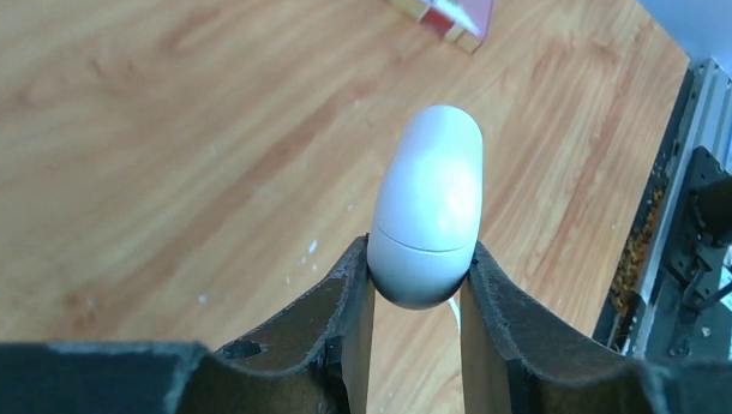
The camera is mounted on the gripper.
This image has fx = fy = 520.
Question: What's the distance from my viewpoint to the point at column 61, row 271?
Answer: About 26.7 centimetres.

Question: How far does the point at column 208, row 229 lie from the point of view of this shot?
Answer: The point at column 208, row 229 sits about 30.4 centimetres away.

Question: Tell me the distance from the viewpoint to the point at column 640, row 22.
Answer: It's 62.6 centimetres away.

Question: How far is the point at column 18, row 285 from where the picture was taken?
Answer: 25.8 centimetres, roughly.

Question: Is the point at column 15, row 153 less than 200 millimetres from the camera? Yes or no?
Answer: No

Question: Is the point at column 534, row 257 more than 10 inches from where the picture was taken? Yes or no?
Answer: Yes

